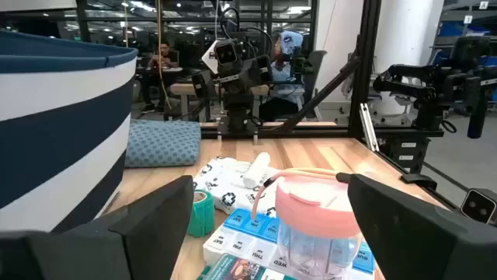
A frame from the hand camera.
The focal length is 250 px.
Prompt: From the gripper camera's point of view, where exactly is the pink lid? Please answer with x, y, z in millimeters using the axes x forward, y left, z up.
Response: (212, -53, -52)

